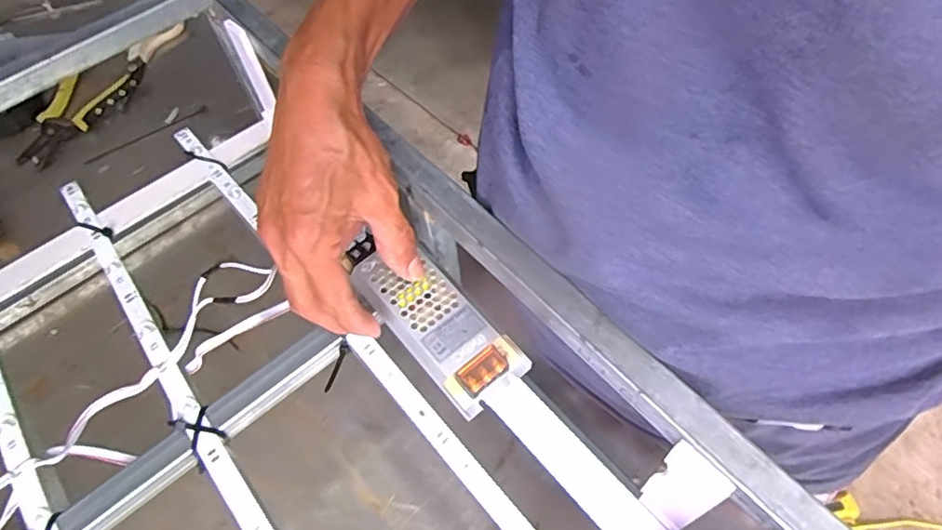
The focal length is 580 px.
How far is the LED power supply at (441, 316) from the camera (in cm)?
38.0
